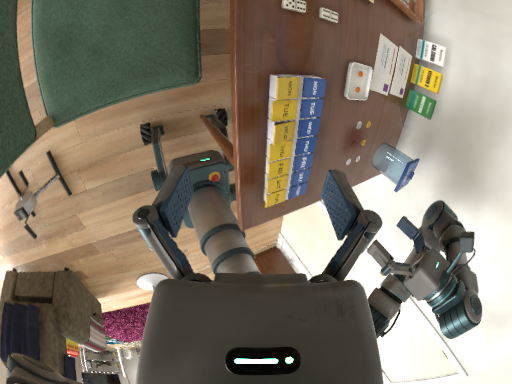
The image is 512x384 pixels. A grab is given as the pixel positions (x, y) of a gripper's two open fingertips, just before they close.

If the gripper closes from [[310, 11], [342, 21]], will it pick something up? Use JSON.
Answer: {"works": true}

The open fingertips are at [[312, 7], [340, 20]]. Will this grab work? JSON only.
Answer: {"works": true}

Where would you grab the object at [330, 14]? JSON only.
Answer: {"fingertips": [[326, 25], [328, 5]]}

